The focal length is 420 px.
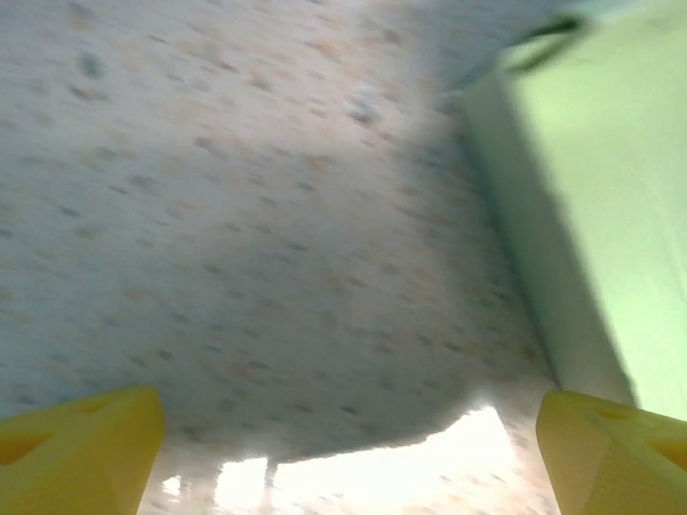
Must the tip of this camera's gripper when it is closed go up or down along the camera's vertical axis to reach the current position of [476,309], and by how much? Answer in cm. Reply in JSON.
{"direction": "up", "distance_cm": 2.0}

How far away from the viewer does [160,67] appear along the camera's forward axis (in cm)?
9.6

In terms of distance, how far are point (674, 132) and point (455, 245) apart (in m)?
0.067

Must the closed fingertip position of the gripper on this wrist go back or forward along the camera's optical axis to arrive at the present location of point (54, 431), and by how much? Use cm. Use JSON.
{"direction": "back", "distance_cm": 2.3}

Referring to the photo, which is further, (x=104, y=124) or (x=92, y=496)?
(x=104, y=124)

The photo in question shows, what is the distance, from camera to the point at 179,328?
100 millimetres

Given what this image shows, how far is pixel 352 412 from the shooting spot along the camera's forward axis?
108 millimetres

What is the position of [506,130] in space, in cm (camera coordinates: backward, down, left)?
(-9.4, -2.9, -3.7)

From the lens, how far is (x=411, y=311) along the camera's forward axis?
109 mm

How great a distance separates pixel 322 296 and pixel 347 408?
0.030m

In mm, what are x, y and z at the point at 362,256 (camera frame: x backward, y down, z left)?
(-106, 0, -5)

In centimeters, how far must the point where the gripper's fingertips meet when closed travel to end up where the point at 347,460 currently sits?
2.4

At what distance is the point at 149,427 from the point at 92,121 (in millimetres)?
70

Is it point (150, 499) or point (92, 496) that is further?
point (150, 499)

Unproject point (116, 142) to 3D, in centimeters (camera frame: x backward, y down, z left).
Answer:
(-9.6, -2.6, 5.2)

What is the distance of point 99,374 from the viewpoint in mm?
97

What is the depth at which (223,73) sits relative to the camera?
3.88 inches

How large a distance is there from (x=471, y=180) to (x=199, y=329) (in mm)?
79

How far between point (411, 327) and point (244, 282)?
1.74 inches

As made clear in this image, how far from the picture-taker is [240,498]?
10.4 cm

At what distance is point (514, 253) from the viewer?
112 millimetres

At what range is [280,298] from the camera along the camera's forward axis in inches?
4.07

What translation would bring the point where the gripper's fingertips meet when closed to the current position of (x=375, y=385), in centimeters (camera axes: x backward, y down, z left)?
(-1.5, -0.1, -0.7)

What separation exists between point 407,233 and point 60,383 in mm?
90
